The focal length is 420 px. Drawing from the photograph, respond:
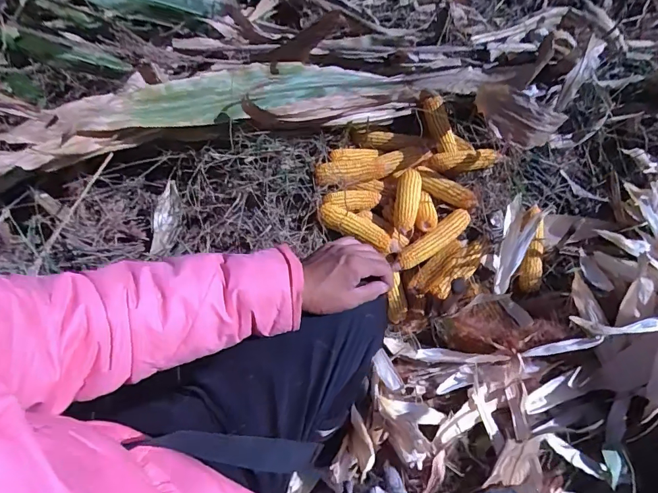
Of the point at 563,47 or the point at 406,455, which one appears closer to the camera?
the point at 406,455

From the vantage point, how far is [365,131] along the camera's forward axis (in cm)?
108.1

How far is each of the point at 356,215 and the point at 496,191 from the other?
1.203 ft

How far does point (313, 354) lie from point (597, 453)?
633 mm

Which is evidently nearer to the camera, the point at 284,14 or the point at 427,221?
the point at 427,221

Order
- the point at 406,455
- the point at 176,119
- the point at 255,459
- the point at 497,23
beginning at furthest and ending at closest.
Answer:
the point at 497,23 → the point at 176,119 → the point at 406,455 → the point at 255,459

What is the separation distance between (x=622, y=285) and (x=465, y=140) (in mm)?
492

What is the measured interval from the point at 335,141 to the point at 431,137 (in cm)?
24.1

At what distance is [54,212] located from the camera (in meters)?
0.958

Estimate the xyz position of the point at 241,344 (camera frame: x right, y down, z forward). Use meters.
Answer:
(-0.091, 0.104, 0.454)

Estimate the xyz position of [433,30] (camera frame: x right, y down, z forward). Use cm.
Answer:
(31.3, -64.0, 124.2)

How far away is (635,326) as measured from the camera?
0.715 metres

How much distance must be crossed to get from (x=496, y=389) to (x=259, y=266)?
0.610 m

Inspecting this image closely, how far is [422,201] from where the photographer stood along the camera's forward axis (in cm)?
94.8

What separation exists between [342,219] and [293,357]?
0.517 m

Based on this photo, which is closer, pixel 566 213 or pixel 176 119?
pixel 176 119

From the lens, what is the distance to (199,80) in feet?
2.919

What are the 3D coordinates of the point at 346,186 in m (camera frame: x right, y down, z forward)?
(0.042, -0.137, 0.972)

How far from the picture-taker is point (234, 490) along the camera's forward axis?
0.358m

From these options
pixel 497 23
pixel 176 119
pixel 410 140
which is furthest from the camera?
pixel 497 23

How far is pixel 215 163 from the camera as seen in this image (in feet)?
3.076

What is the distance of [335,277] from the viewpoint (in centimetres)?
44.1

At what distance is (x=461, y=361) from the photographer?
0.812 m
